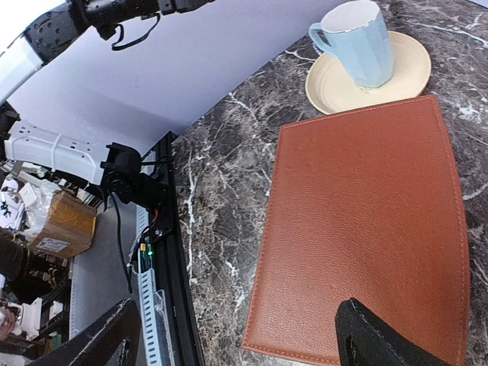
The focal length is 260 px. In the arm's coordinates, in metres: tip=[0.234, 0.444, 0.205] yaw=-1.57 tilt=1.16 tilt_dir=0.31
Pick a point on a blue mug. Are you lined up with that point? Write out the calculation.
Blue mug: pixel (353, 28)
Spot straight below the gripper: (323, 324)
Error right in the picture ≈ 0.115 m
Error up in the picture ≈ 0.279 m
Picture right, in the arm's axes = (cos(yaw), sin(yaw)) = (cos(-1.57), sin(-1.57)) = (0.001, -1.000)
Picture up, in the arm's axes = (-sin(yaw), cos(yaw)) = (1.000, 0.001)
Move = error right · picture right + error up · picture up = 0.115 · (0.001, -1.000) + 0.279 · (1.000, 0.001) = (0.279, -0.115) m
New position = tip + move = (0.234, 0.444) + (0.279, -0.115) = (0.513, 0.329) m
Distance to move = √(0.279² + (-0.115)²) = 0.302 m
Lined up (within 0.02 m)? 0.302 ≥ 0.02, so no
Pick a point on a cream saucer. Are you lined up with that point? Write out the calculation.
Cream saucer: pixel (331, 89)
Spot straight below the gripper: (323, 324)
Error right in the picture ≈ 0.054 m
Error up in the picture ≈ 0.330 m
Picture right, in the arm's axes = (cos(yaw), sin(yaw)) = (cos(-1.57), sin(-1.57)) = (0.001, -1.000)
Picture up, in the arm's axes = (-sin(yaw), cos(yaw)) = (1.000, 0.001)
Move = error right · picture right + error up · picture up = 0.054 · (0.001, -1.000) + 0.330 · (1.000, 0.001) = (0.330, -0.054) m
New position = tip + move = (0.234, 0.444) + (0.330, -0.054) = (0.564, 0.390) m
Distance to move = √(0.330² + (-0.054)²) = 0.334 m
Lined up (within 0.02 m)? 0.334 ≥ 0.02, so no
